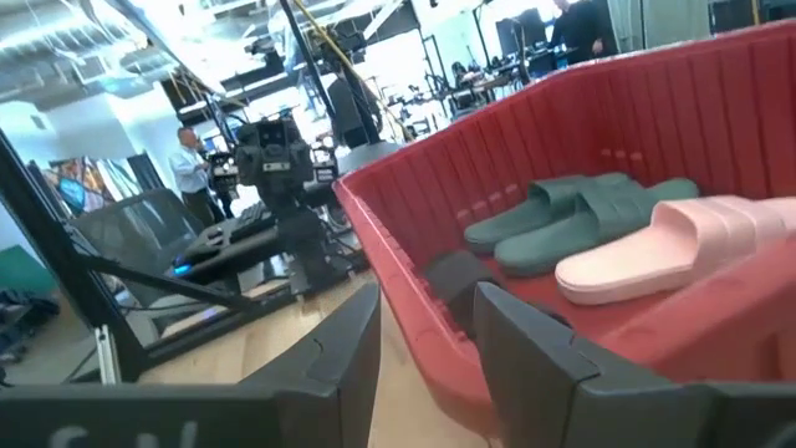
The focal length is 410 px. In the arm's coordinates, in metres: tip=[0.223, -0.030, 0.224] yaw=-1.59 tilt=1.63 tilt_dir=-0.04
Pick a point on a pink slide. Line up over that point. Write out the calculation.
Pink slide: at (709, 230)
Spot straight below the gripper: (485, 420)
Error right in the image ≈ 0.240 m
Error up in the image ≈ 0.264 m
Image right, in the arm's axes = (cos(yaw), sin(yaw)) = (cos(-1.59), sin(-1.59)) = (-0.019, -1.000)
Image up, in the arm's axes = (-sin(yaw), cos(yaw)) = (1.000, -0.019)
Move = error right × image right + error up × image up = 0.240 × (-0.019, -1.000) + 0.264 × (1.000, -0.019) = (0.259, -0.245) m
New position = tip + move = (0.223, -0.030) + (0.259, -0.245) = (0.482, -0.275) m
Distance to move = √(0.259² + (-0.245)²) = 0.357 m
Lined up to begin with (within 0.02 m)? 0.357 ≥ 0.02, so no
